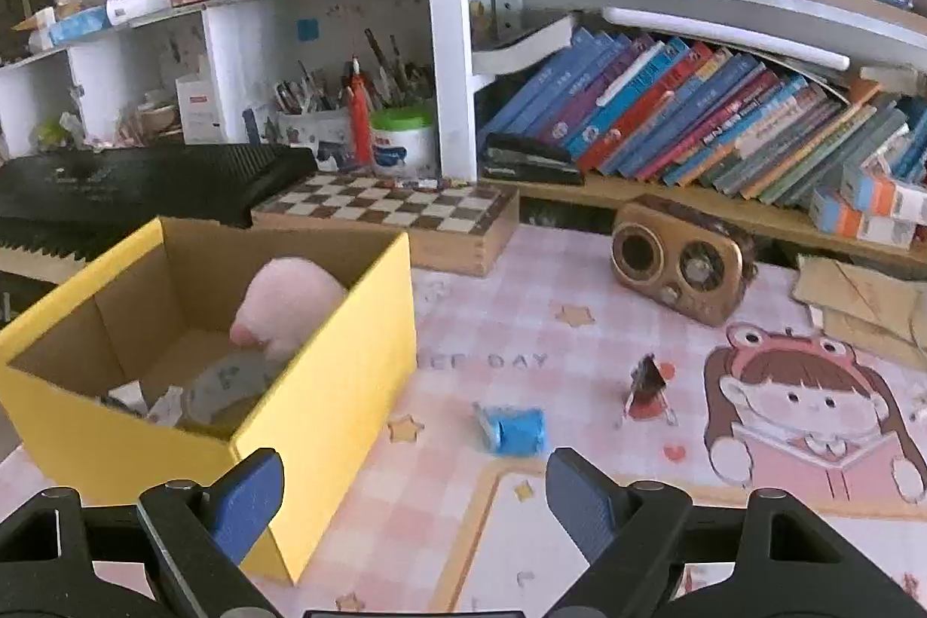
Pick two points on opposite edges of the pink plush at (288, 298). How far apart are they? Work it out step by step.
Actual size: about 7.2 cm
Endpoints: (249, 345), (318, 265)
Size in pixels = sqrt((318 - 249)^2 + (345 - 265)^2) = 106 px
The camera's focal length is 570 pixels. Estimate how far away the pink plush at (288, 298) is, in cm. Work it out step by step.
Distance from the camera = focal length * actual size / size in pixels = 570 * 7.2 / 106 = 38.7 cm
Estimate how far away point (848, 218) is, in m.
0.515
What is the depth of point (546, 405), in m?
0.404
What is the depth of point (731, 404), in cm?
38.4
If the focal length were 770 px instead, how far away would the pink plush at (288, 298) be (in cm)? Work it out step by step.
Distance from the camera = focal length * actual size / size in pixels = 770 * 7.2 / 106 = 52.3 cm
